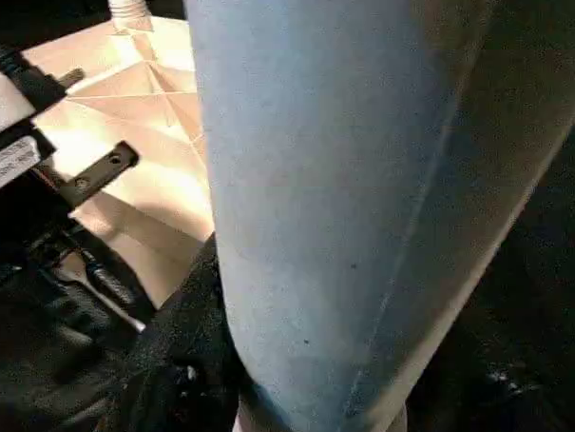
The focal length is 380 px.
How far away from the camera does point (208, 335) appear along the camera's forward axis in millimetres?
69

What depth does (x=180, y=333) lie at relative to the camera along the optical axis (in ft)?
0.219

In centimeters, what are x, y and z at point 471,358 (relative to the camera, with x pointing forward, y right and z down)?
(6.9, 3.5, 2.7)

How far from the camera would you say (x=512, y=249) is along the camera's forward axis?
273 millimetres

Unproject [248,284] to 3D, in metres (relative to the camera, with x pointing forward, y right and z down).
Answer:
(0.060, -0.006, 0.011)

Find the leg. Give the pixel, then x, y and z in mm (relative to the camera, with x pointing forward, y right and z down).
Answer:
(364,178), at (44, 9, -4)

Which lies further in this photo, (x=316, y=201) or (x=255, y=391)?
(x=255, y=391)

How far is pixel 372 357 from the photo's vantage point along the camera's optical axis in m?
0.062

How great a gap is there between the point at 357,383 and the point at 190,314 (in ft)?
0.109

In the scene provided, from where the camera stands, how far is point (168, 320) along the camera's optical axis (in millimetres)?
70

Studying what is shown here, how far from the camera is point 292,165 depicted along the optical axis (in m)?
0.045

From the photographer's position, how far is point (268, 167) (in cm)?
4.7

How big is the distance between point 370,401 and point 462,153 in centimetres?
5.2

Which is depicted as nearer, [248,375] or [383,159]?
[383,159]

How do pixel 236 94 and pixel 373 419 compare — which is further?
pixel 373 419

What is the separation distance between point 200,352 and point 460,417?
50 mm

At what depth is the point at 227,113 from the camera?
0.047m

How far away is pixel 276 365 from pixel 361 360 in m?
0.016
